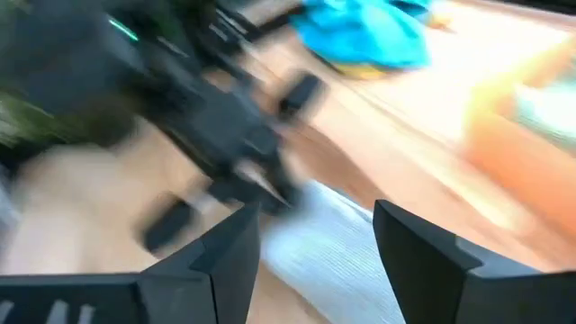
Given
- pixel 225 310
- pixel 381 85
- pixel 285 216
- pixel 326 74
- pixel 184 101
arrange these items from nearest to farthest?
1. pixel 225 310
2. pixel 184 101
3. pixel 285 216
4. pixel 381 85
5. pixel 326 74

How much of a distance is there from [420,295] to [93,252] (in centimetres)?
34.3

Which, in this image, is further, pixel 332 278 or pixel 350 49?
pixel 350 49

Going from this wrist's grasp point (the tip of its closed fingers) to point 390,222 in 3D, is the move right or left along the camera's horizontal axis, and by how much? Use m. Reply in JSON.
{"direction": "right", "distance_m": 0.020}

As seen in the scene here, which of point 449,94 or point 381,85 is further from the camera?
point 381,85

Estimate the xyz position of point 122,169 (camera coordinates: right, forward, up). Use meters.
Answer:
(-0.229, 0.395, -0.009)

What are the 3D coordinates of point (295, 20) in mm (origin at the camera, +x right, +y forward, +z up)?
(7, 531, 260)

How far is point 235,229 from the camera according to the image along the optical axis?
79 millimetres

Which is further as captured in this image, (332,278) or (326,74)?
(326,74)

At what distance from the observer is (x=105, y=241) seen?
31.4 cm

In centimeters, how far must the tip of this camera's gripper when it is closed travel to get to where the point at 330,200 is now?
11.6

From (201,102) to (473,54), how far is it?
0.327m

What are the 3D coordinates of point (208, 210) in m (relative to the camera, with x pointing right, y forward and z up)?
(-0.085, 0.300, -0.048)

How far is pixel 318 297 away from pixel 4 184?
0.535m

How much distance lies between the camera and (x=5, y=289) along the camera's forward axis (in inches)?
1.39

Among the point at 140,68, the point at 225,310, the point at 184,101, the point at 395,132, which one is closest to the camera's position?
the point at 225,310

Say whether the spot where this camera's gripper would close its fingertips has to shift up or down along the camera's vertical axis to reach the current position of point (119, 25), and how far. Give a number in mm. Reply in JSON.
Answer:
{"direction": "up", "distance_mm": 92}

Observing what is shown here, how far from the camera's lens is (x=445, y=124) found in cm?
28.8

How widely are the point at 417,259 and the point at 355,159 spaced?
0.718 feet

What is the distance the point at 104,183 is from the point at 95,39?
11.79 inches

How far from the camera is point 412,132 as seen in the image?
29.3 centimetres

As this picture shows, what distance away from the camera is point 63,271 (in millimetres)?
302

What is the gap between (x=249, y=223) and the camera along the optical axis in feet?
0.276

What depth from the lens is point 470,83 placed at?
31.6cm

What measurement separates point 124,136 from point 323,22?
337 millimetres

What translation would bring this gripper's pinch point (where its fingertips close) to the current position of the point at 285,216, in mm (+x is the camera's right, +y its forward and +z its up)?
(-15, 113, -22)

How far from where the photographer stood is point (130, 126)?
0.438 m
